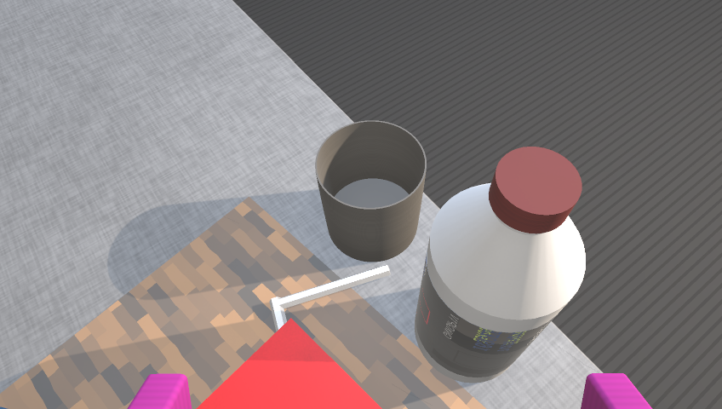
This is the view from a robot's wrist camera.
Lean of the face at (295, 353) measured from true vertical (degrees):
90
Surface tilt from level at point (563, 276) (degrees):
58
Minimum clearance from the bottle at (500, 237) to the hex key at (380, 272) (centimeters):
3
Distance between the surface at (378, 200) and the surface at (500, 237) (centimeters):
18
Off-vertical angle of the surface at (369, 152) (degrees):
1
